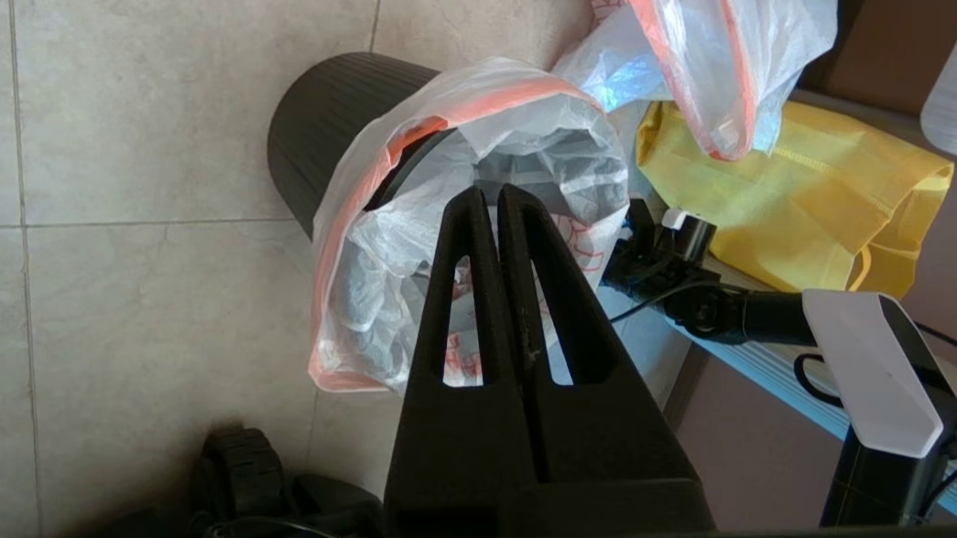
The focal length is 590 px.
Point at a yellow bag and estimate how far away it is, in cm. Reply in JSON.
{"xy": [820, 209], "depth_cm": 70.6}
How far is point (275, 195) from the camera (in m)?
0.631
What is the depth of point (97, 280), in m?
0.570
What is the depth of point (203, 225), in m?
0.603
